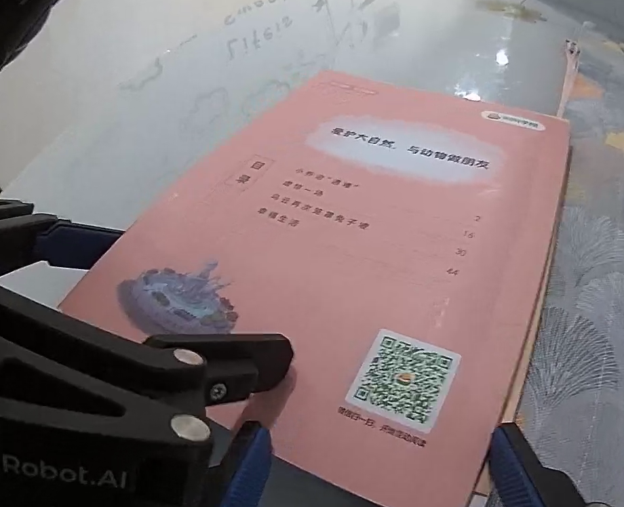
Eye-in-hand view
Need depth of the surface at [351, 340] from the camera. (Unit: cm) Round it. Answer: 14
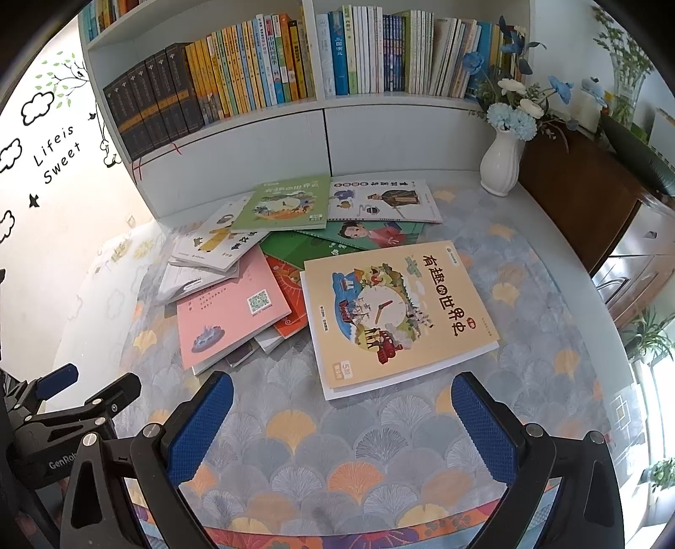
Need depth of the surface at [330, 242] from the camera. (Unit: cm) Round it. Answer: 40
